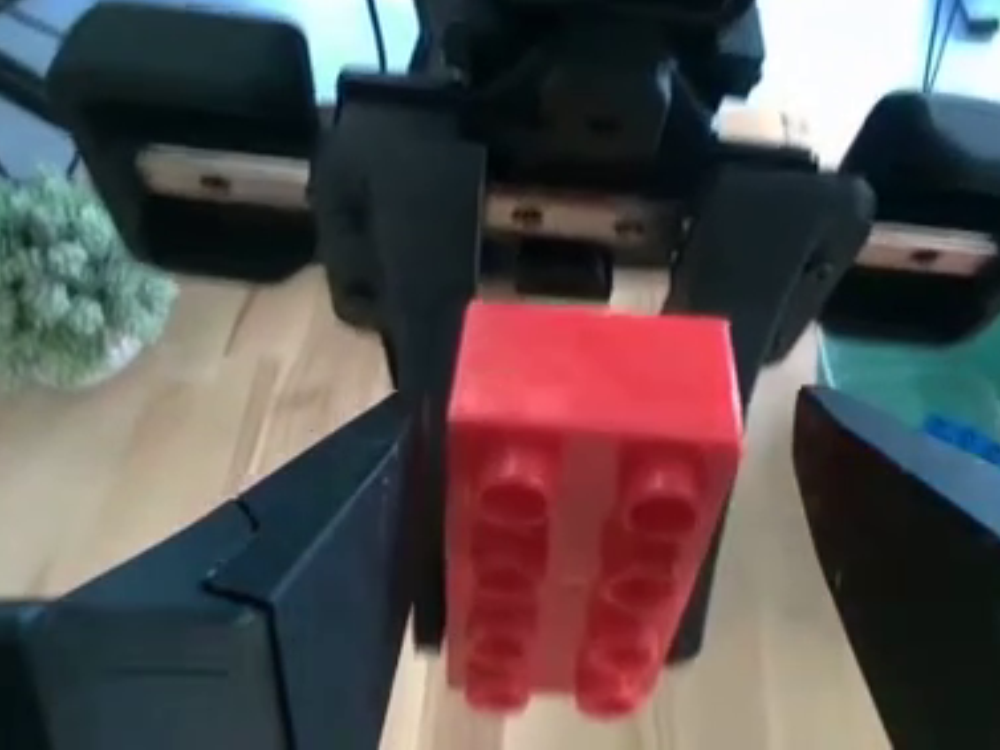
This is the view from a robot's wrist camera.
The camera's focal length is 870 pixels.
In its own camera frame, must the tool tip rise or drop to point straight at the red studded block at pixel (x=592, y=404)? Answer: Up.
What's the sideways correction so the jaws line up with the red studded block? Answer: Left by 5 mm.
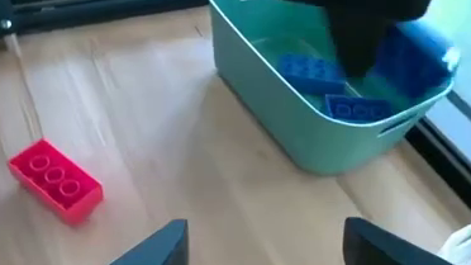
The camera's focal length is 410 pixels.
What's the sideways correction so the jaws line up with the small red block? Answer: Left by 143 mm.
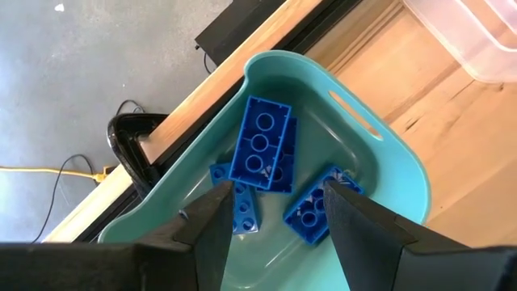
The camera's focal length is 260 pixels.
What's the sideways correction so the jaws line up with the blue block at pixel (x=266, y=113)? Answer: Left by 6 mm.
